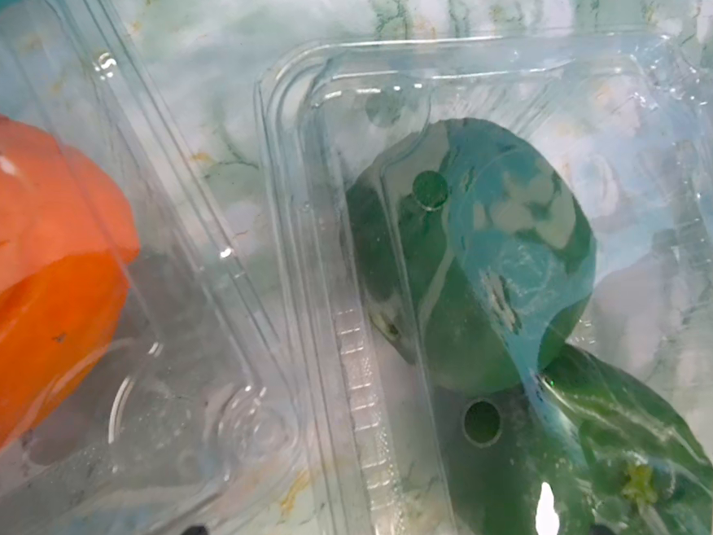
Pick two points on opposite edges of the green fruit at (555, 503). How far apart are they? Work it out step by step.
True span ≈ 7.0 cm
Edge pixels: (474, 532), (703, 451)
Span in the image = √((703 - 474)² + (532 - 451)²) = 243 px
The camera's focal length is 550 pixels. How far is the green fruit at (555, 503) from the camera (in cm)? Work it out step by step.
Distance from the camera = focal length × true span / span in the image = 550 × 7.0 / 243 = 15.8 cm
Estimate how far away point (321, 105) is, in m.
0.197
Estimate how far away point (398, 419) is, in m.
0.182
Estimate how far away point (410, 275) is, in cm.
16.1
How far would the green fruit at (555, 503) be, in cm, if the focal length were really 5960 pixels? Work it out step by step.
Distance from the camera = focal length × true span / span in the image = 5960 × 7.0 / 243 = 171.7 cm
